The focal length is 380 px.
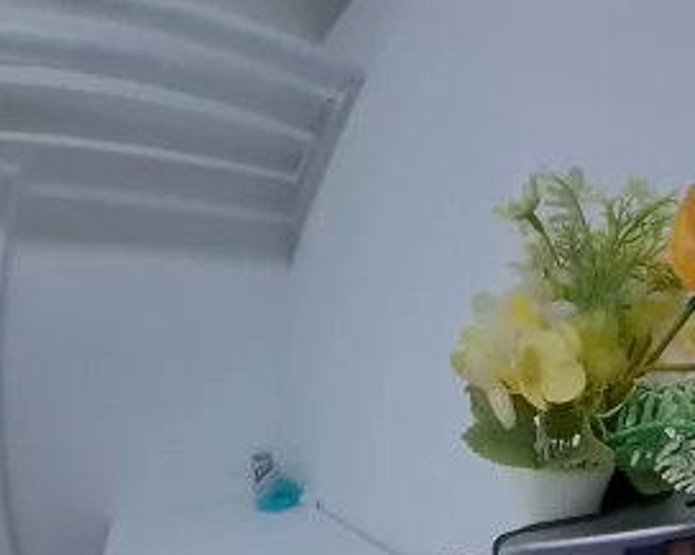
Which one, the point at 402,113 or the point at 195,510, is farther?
the point at 195,510

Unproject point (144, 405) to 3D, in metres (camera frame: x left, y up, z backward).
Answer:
(0.607, -0.344, -1.081)

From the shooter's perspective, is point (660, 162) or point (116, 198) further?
point (116, 198)

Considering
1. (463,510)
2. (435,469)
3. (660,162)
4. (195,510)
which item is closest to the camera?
(660,162)

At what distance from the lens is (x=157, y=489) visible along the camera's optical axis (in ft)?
3.385

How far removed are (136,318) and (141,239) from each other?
23.6cm

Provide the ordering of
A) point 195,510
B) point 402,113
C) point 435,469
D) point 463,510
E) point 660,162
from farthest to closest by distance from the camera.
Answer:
point 195,510 > point 402,113 > point 435,469 > point 463,510 > point 660,162

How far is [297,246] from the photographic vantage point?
1.339 metres

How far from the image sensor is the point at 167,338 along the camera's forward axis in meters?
1.156

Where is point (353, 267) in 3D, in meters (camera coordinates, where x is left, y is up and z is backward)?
(-0.015, 0.025, -0.967)

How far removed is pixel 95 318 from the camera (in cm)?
107.2

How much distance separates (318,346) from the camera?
1.104 meters

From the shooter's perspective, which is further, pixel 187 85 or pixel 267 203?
pixel 267 203

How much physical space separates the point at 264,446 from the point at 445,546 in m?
0.774

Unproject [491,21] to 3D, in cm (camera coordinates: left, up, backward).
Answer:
(-23.8, 49.1, -65.2)

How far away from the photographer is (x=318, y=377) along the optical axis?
1.088 meters

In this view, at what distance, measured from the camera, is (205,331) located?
3.977 ft

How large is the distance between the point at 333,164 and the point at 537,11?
2.316 feet

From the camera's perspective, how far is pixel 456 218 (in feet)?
2.157

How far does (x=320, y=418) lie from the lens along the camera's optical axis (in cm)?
105.1

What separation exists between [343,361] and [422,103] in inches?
24.50

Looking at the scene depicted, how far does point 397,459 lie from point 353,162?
2.461 feet

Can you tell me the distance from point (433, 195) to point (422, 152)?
11.1cm
